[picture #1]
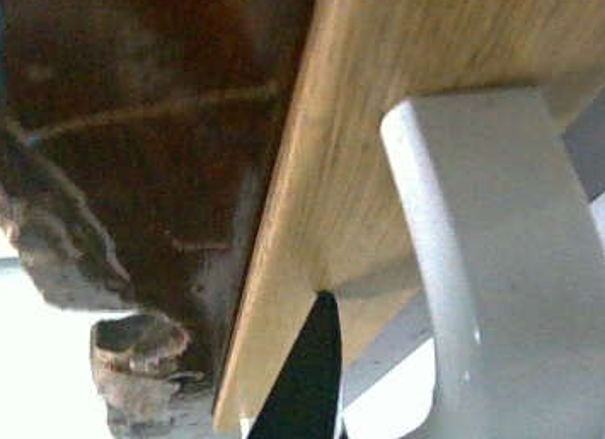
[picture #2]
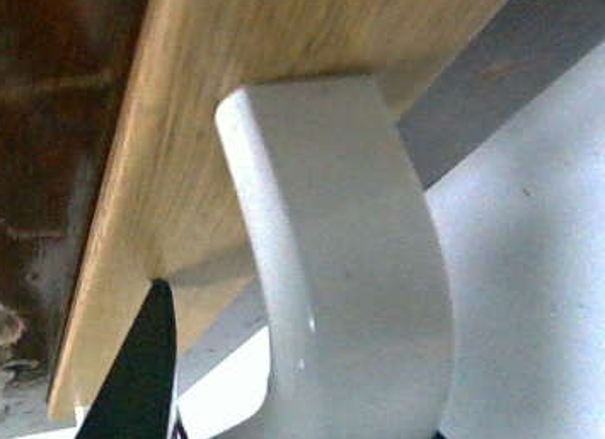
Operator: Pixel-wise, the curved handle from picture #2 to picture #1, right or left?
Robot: right
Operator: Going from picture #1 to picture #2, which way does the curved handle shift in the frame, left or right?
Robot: left
